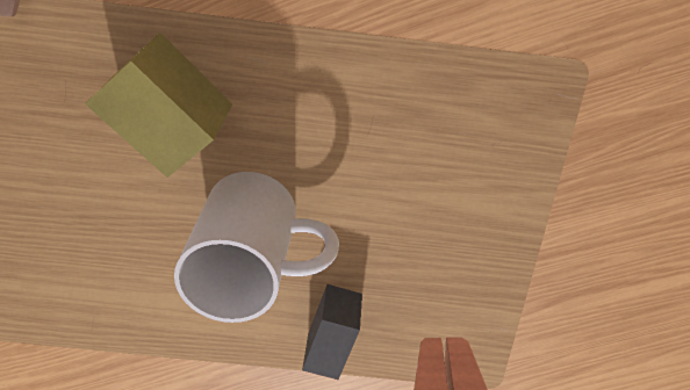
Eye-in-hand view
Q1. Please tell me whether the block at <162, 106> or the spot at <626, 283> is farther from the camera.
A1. the spot at <626, 283>

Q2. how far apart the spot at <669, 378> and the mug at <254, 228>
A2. ~399 millimetres

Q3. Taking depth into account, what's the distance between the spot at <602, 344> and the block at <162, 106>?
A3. ~409 millimetres

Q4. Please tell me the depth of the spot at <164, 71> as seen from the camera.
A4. ~431 millimetres

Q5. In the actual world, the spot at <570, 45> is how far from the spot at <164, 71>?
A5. ~266 millimetres

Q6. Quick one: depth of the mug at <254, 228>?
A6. ~450 millimetres

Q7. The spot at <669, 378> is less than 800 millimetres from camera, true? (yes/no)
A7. yes

